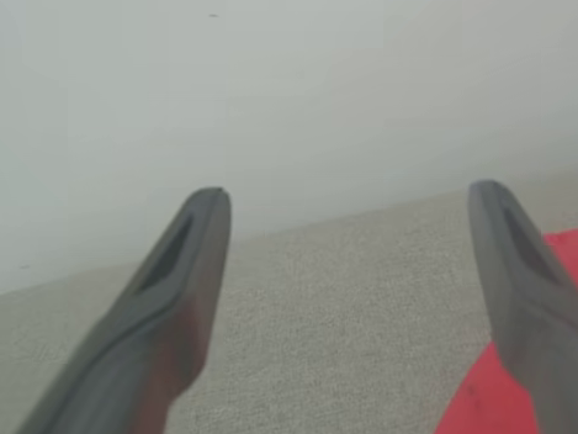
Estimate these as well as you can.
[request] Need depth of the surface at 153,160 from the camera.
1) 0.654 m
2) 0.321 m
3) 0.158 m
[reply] 1
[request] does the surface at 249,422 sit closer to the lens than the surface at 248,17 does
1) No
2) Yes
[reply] 2
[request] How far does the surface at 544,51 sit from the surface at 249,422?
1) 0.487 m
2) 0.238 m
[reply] 1
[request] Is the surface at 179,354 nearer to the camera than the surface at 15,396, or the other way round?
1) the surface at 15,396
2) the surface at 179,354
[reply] 2
